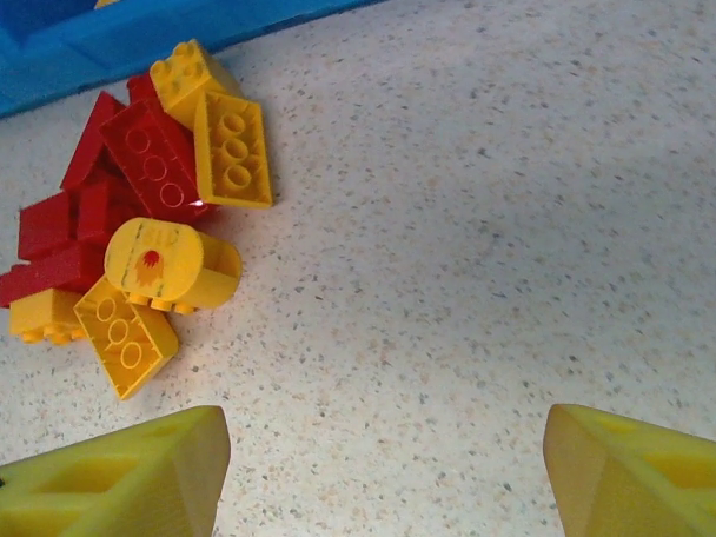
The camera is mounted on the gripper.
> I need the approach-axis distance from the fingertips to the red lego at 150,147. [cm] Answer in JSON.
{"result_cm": 18}
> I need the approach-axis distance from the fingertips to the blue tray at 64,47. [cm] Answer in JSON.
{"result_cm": 22}
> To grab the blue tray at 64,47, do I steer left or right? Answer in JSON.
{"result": "left"}
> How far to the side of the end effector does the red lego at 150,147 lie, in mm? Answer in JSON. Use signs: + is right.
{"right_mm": -123}
